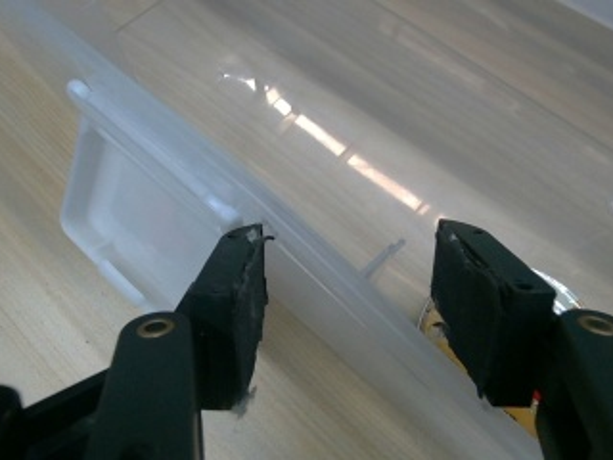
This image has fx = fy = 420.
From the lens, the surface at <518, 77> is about 23.6 centimeters away.
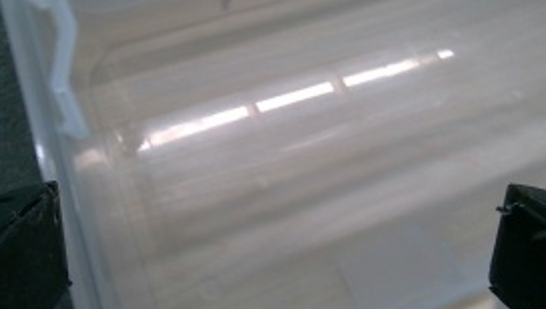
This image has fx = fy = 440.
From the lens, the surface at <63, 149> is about 22.6 centimeters away.
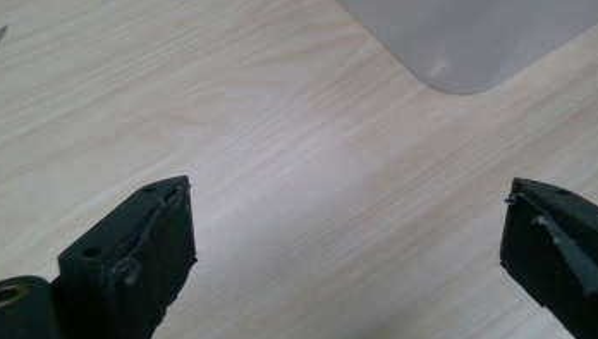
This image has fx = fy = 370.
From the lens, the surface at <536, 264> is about 7.8 centimeters away.
